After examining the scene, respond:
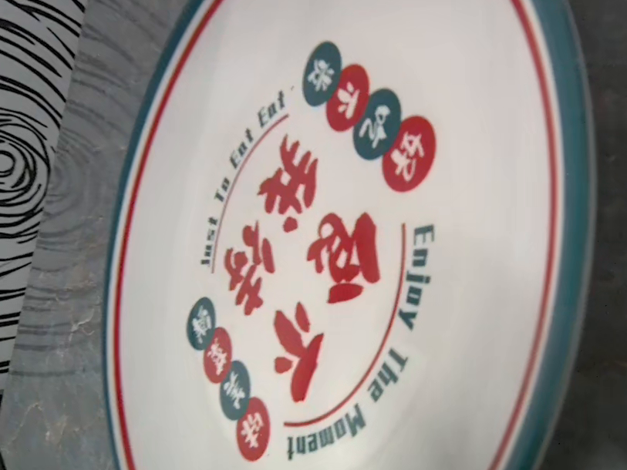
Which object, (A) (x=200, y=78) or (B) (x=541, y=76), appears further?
(A) (x=200, y=78)

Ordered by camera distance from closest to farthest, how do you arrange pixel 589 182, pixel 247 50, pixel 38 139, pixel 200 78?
pixel 589 182 → pixel 247 50 → pixel 200 78 → pixel 38 139

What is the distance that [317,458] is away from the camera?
0.141m

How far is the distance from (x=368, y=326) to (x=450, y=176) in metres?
0.042

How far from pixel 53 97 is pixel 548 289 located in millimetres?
470

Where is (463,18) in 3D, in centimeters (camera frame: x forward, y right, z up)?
(11.9, 3.5, 4.6)

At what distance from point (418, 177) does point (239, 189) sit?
0.085 m

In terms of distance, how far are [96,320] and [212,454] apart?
149 millimetres

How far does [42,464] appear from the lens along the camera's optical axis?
13.30 inches

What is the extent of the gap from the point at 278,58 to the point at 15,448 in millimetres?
338

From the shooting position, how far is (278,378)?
0.161 meters

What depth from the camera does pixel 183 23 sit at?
230 mm

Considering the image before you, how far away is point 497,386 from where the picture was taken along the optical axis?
0.096m

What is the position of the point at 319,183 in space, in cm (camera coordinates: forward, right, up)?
(16.1, 0.3, 1.4)

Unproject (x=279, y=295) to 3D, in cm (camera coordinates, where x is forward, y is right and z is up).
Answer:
(16.7, -0.9, -1.9)

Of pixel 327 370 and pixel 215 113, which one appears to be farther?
pixel 215 113

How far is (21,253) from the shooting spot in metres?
0.484

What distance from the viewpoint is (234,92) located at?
0.207 m

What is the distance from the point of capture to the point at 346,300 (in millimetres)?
143

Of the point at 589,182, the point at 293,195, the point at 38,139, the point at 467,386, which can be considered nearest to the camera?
the point at 589,182

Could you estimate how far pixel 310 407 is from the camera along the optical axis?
146 millimetres

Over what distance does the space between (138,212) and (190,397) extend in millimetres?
81

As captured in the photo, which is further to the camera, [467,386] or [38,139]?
[38,139]
